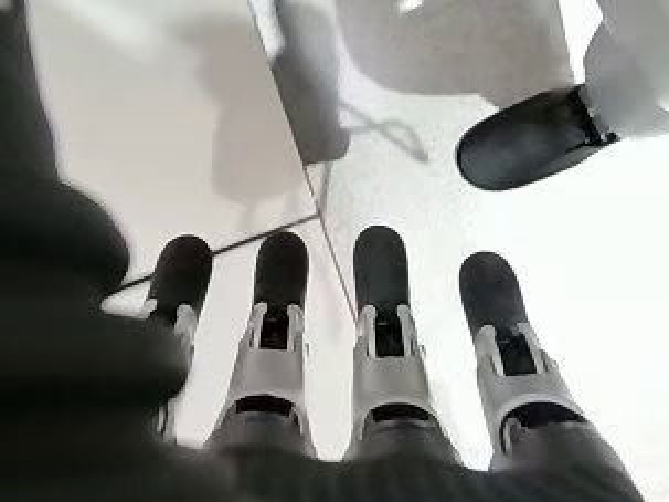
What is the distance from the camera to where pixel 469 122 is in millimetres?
598

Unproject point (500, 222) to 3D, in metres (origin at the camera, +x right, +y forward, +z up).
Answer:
(0.150, 0.608, 0.027)

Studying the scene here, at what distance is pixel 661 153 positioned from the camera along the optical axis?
22.87 inches

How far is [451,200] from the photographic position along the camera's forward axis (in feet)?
2.00

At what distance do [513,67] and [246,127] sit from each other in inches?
10.87

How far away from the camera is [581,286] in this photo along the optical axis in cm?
60.3

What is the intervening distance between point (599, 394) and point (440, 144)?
260 millimetres

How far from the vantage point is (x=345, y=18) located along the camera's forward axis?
1.992 feet

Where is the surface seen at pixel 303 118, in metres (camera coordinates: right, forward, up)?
(-0.031, 0.624, 0.129)

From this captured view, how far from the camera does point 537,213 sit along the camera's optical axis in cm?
60.1

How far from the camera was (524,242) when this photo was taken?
0.61 metres

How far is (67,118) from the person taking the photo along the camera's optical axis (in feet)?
0.81

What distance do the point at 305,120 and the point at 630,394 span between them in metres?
0.38

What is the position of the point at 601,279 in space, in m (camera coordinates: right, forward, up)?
(0.234, 0.599, -0.023)

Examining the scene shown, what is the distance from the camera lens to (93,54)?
0.914ft

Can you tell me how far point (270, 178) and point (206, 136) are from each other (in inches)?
3.85
